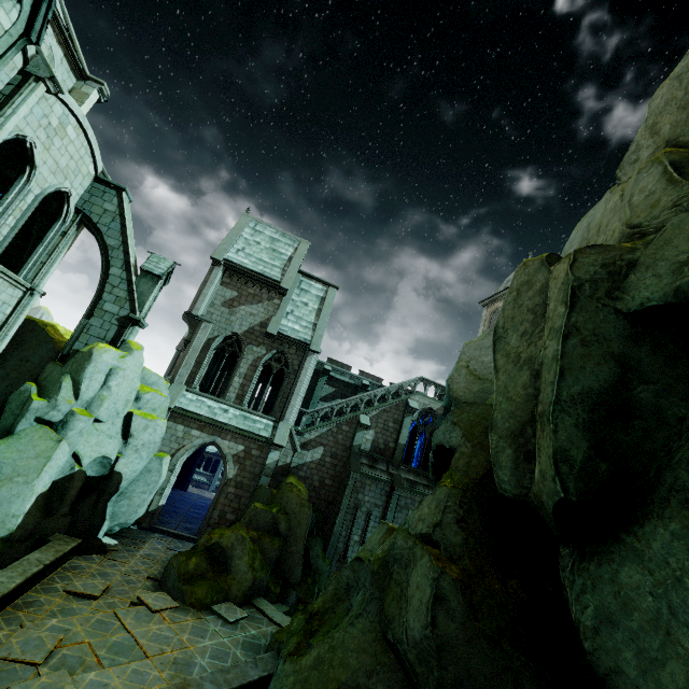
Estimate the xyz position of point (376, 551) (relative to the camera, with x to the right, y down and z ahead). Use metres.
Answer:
(0.88, 5.74, 9.54)

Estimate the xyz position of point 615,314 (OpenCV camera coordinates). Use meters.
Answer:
(4.30, -0.47, 5.47)

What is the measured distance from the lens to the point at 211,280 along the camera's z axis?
74.2 feet

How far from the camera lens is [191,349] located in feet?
70.2

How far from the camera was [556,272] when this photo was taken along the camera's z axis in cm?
662

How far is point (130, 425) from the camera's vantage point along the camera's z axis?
607 inches

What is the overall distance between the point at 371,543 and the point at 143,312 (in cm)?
1475

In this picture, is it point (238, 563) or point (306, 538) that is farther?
point (306, 538)

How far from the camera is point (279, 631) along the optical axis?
11.3 meters

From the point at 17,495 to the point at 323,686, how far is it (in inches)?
451

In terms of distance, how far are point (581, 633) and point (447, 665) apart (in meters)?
2.63

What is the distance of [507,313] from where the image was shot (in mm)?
8172

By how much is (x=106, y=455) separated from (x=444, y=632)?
14600 millimetres

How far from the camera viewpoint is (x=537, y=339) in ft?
23.1

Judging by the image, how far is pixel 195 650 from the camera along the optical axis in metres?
10.2

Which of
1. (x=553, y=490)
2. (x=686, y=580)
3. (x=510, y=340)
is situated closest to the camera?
(x=686, y=580)

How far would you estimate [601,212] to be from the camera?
323 inches

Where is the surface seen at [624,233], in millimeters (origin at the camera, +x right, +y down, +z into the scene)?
(4986, -1981, 6125)

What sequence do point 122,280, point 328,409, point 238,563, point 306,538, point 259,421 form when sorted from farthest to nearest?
point 328,409 → point 259,421 → point 306,538 → point 122,280 → point 238,563

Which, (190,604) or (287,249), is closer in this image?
(190,604)

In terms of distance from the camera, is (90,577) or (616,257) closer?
(616,257)

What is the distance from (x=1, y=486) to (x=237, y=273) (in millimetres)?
15949

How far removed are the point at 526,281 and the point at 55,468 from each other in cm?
1663
